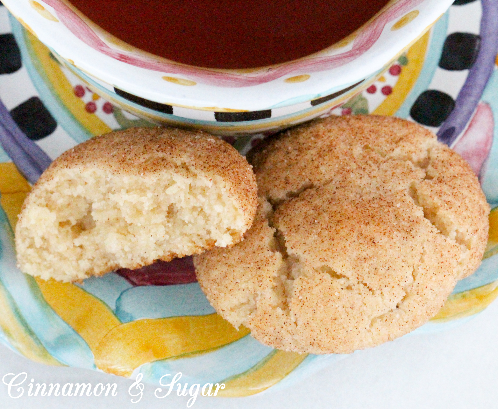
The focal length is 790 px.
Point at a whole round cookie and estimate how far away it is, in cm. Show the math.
Location: (349, 235)
Opposite edges: (218, 311), (469, 168)
Size in pixels = √((469 − 218)² + (311 − 168)²) = 289 px
Real size ≈ 7.0 cm
Distance from the camera = focal length × real size / size in pixels = 790 × 7.0 / 289 = 19.1 cm
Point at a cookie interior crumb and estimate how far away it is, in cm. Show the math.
Location: (125, 217)
Opposite edges: (16, 234), (255, 193)
Size in pixels = √((255 − 16)² + (234 − 193)²) = 242 px
Real size ≈ 5.8 cm
Distance from the camera = focal length × real size / size in pixels = 790 × 5.8 / 242 = 18.9 cm
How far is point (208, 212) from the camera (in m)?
0.181
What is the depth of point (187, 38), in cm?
19.5
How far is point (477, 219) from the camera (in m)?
0.195
